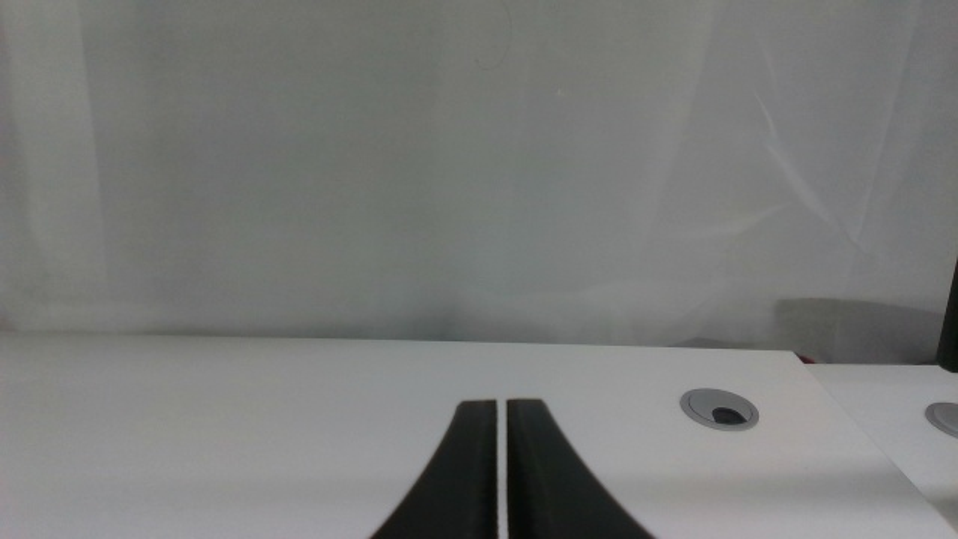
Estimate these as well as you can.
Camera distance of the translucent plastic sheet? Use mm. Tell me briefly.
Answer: Around 612 mm.
